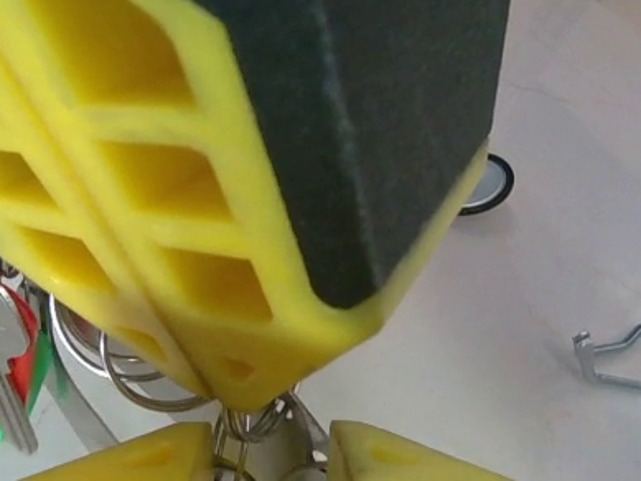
- Distance from camera to the surface at (628,399): does it exceed 40 cm? Answer yes or no.
- no
- please estimate depth for the surface at (159,458)
- 7.9 cm
- What's the depth of the surface at (481,98) in this frame?
- 6.6 cm
